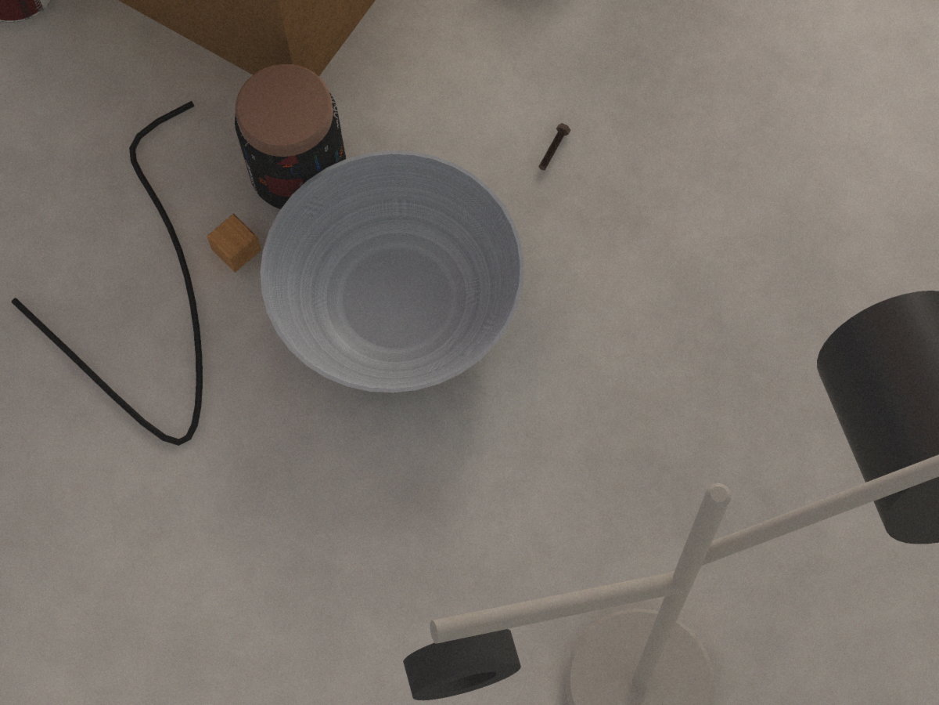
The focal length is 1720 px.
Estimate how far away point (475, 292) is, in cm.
127.2
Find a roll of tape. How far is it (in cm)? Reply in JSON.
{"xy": [461, 665], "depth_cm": 86.6}
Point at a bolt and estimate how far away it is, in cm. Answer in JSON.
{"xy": [554, 145], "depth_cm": 132.0}
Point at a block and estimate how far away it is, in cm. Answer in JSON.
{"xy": [234, 243], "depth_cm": 127.3}
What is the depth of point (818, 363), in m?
0.90
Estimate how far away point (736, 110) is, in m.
1.34
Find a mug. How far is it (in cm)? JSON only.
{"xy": [890, 402], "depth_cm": 84.2}
